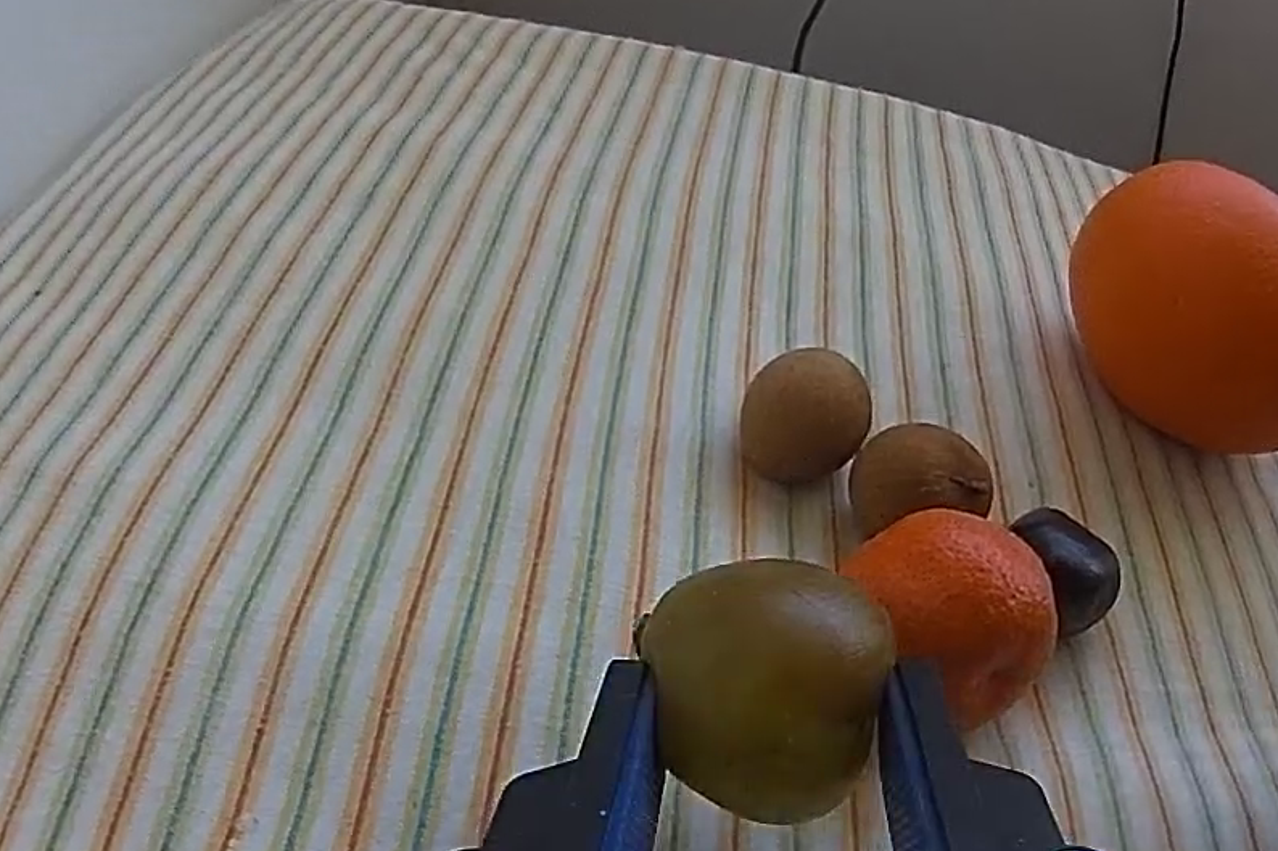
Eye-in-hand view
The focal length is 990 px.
### If only the right half of the picture were kept, would the part of the striped cloth at (259, 509) be cropped out?
yes

### On a centred gripper, which side is a bumper pad against the striped cloth at (259, 509) least needed, left or right?
right

